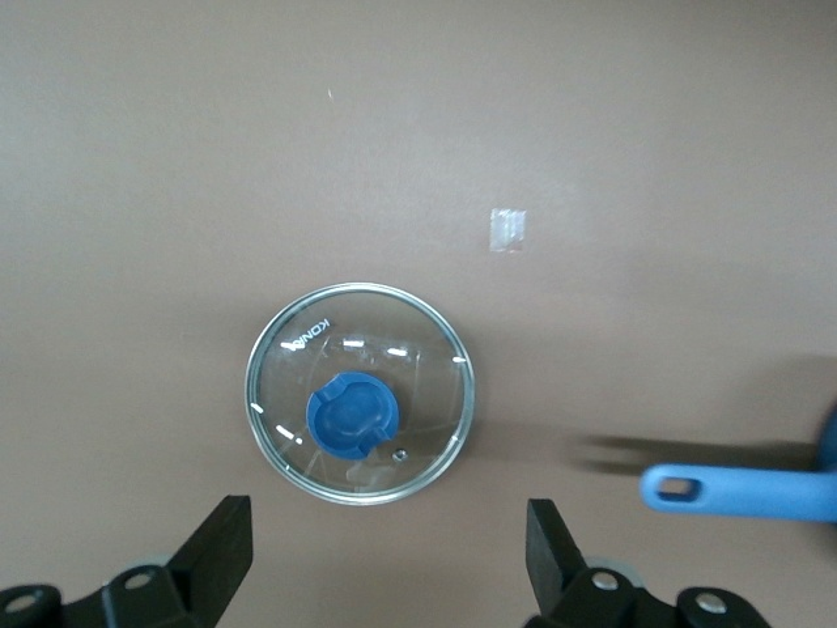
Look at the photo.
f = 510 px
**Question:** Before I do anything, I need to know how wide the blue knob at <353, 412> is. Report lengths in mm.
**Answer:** 59mm.

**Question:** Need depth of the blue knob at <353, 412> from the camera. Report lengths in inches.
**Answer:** 13.2in.

